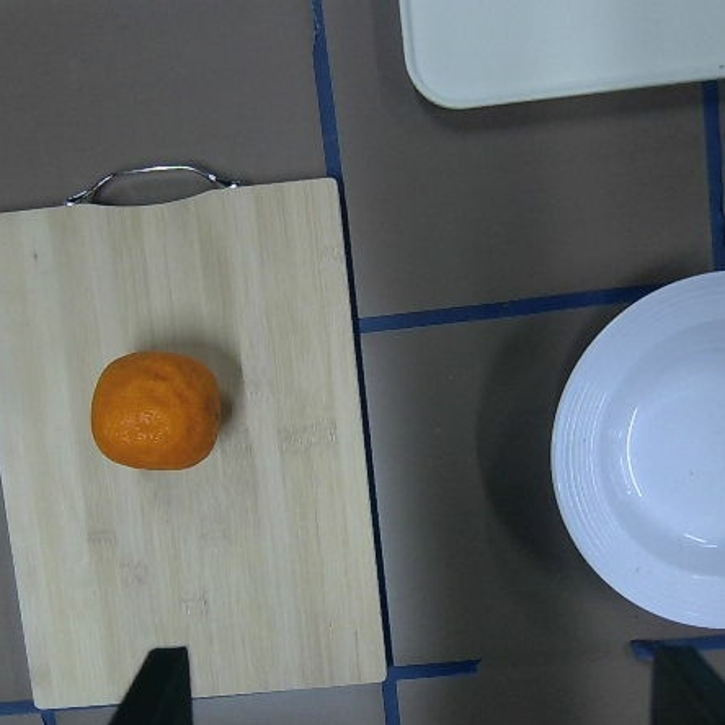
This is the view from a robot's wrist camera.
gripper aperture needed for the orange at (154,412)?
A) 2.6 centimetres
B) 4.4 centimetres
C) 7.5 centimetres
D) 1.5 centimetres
C

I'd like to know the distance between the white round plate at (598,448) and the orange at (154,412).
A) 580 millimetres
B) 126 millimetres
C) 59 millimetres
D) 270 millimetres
D

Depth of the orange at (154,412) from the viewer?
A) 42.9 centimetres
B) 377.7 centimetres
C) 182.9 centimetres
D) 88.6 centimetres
A

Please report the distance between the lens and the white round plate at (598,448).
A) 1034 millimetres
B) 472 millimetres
B

